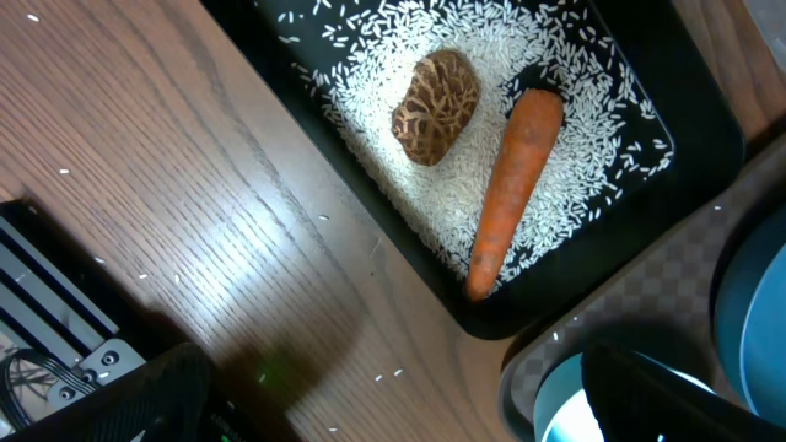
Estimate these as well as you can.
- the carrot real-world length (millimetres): 130
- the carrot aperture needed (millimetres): 24
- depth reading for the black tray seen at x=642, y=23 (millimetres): 213
